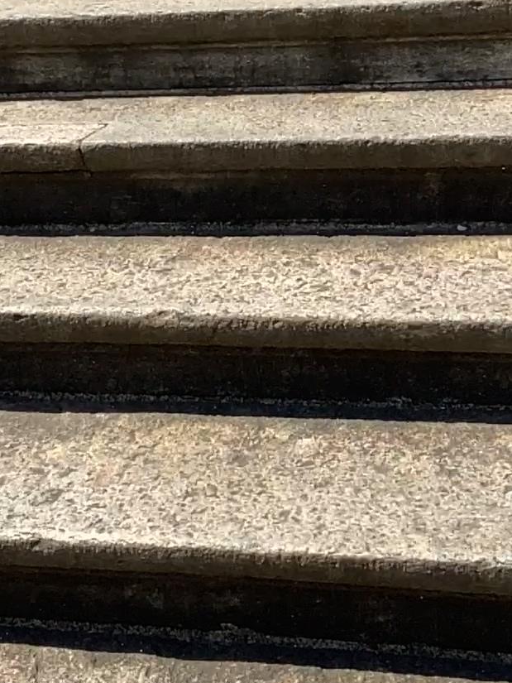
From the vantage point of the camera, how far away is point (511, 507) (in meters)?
1.43

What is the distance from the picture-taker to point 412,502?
4.79 feet

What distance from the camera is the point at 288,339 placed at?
5.44 ft

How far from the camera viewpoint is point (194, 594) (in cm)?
147

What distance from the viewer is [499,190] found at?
6.24 ft

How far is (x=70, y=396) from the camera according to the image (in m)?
1.78

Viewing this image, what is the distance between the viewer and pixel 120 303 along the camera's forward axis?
67.3 inches
